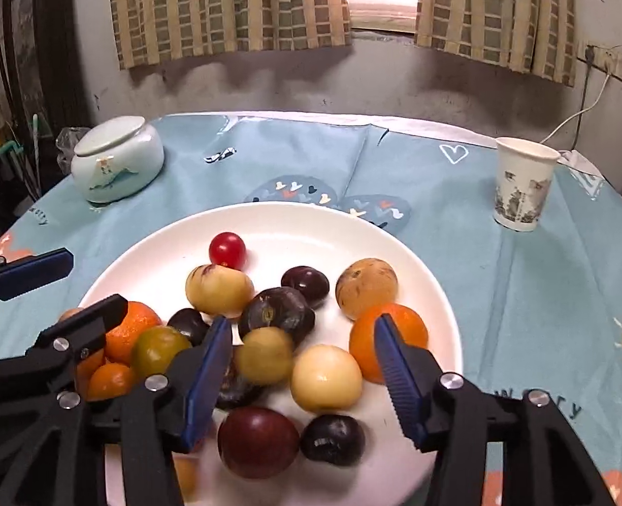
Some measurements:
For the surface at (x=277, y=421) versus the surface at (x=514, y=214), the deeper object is the surface at (x=514, y=214).
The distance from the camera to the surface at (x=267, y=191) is 0.337 m.
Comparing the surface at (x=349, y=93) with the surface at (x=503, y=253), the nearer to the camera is the surface at (x=503, y=253).
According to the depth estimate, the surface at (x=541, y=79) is 0.623 m from the camera.
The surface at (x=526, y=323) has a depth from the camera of 0.191 m.
